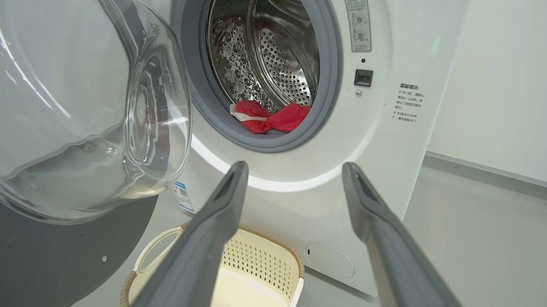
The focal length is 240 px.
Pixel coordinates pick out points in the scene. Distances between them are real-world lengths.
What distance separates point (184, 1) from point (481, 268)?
2.699 ft

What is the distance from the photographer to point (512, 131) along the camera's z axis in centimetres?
65.3

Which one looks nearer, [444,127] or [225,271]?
[225,271]

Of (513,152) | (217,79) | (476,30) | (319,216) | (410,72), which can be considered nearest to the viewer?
(410,72)

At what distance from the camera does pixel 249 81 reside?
69.0 cm

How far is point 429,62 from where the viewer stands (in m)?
0.236

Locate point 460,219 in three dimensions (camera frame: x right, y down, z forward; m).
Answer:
(0.534, 0.190, 0.655)

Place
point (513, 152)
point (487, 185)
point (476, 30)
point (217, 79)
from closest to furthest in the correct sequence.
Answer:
point (217, 79)
point (476, 30)
point (513, 152)
point (487, 185)

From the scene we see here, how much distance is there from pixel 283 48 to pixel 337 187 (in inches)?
18.24

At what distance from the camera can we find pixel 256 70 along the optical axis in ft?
2.315

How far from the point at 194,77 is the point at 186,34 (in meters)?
0.077

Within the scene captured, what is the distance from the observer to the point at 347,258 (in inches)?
17.60

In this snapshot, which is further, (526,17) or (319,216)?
(526,17)

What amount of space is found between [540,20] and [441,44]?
0.598 metres

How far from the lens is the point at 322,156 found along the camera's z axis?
0.381m

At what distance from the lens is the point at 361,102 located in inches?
12.15

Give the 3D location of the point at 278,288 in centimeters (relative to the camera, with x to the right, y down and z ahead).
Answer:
(1.0, 27.6, 49.7)

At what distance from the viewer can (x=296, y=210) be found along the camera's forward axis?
451mm

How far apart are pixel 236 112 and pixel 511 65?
28.80 inches

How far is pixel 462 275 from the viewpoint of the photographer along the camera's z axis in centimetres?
52.0

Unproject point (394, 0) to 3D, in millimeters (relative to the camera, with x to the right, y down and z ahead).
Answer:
(121, -152, 225)

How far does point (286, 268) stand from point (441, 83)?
1.313ft

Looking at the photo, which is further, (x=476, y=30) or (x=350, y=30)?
(x=476, y=30)
